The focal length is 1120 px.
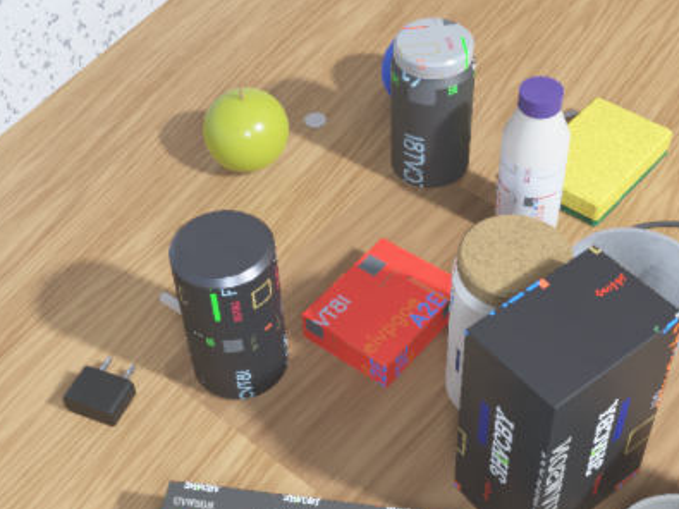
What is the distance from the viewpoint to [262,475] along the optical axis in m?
0.713

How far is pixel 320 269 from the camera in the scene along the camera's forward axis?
2.727ft

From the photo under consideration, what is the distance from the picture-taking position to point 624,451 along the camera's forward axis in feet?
2.166

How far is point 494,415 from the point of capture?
0.609 meters

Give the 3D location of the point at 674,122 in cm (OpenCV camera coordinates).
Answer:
(27.4, -10.8, 92.6)

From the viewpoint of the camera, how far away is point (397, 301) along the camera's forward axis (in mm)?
773

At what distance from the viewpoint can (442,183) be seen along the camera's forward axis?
34.41 inches

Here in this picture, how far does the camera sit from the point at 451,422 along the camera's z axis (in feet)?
2.412

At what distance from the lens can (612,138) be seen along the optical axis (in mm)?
879

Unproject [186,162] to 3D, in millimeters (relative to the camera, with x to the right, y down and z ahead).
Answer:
(-126, -76, 917)

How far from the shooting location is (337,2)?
106.0 centimetres

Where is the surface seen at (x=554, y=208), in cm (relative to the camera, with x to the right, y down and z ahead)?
(15.7, -3.3, 82.2)
